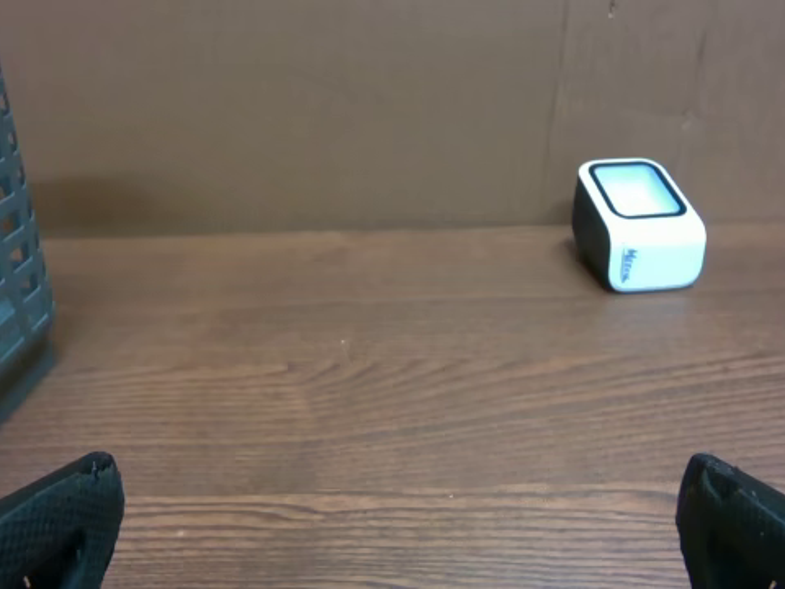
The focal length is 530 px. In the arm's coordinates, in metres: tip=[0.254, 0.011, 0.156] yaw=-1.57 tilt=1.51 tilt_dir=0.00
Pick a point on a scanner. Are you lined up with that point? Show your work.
Scanner: at (638, 224)
Going straight down, the gripper lands: below the picture
Offset right in the picture ≈ 0.211 m
Offset up in the picture ≈ 0.366 m
Picture right, in the arm's axes = (cos(yaw), sin(yaw)) = (cos(-1.57), sin(-1.57)) = (0.001, -1.000)
Picture up, in the arm's axes = (-sin(yaw), cos(yaw)) = (1.000, 0.001)
Move = offset right * picture right + offset up * picture up = 0.211 * (0.001, -1.000) + 0.366 * (1.000, 0.001) = (0.366, -0.211) m
Goal = tip + move = (0.254, 0.011) + (0.366, -0.211) = (0.620, -0.200) m
Distance to move = sqrt(0.366^2 + (-0.211)^2) = 0.422 m
Lined up (within 0.02 m)? 0.422 >= 0.02, so no
